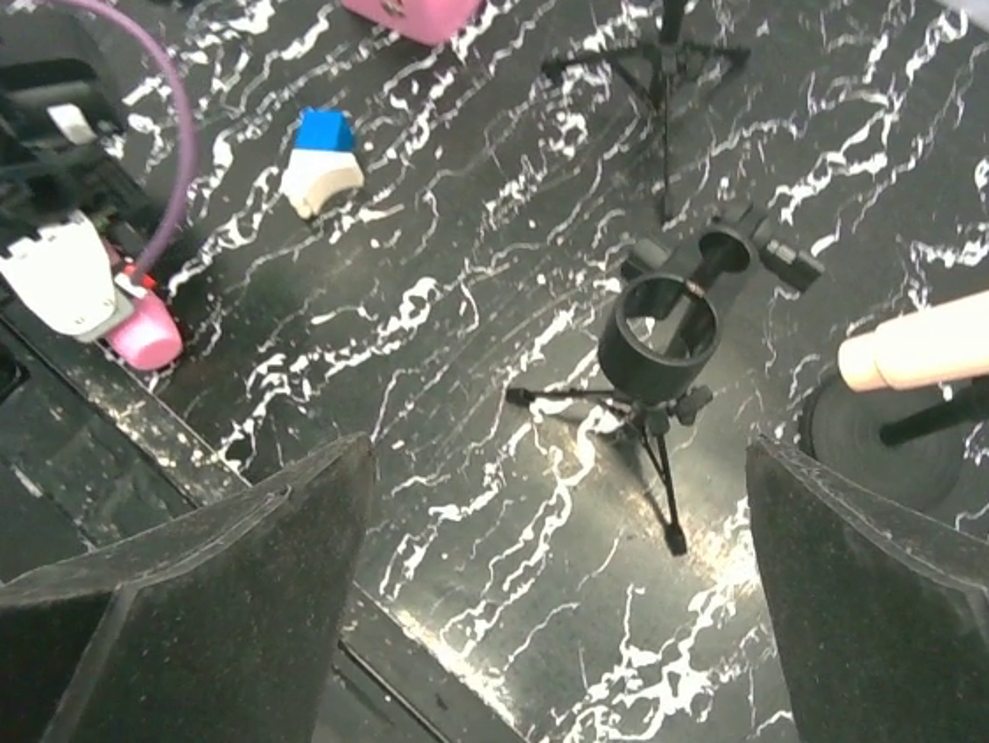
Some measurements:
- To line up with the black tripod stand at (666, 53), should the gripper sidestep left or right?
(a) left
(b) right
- (b) right
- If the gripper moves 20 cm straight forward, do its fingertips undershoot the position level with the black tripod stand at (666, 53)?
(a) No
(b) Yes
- (b) Yes
